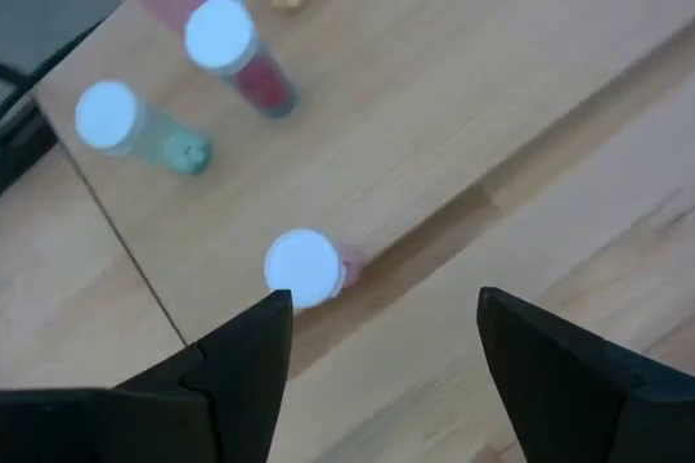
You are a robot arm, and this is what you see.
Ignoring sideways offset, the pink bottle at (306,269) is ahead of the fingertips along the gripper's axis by 3 centimeters.
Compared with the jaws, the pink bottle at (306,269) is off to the left.
